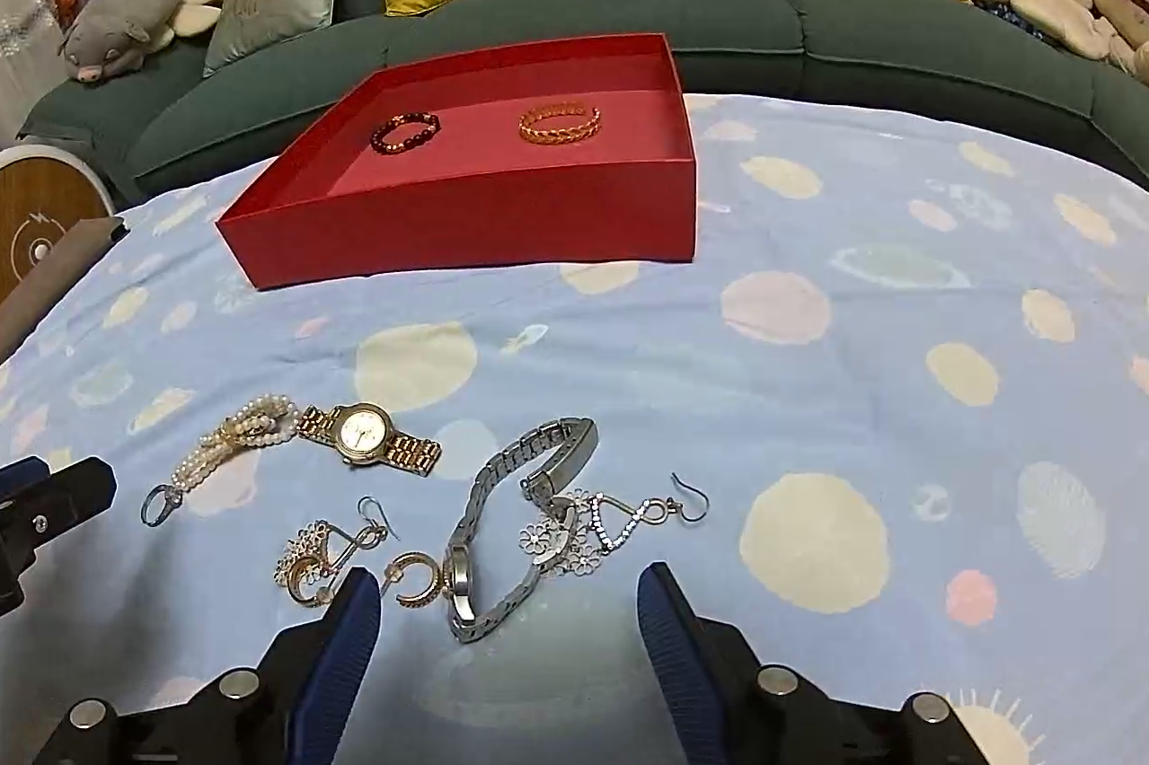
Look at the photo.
Which way should the camera pan to push the gold watch at (x=361, y=432) further from the centre of the view, left or right?
Answer: Right.
Suppose a robot drags the gold watch at (x=361, y=432) a little to the right. Relative to the image, is that toward the centre or away from the centre?
Answer: Toward the centre.
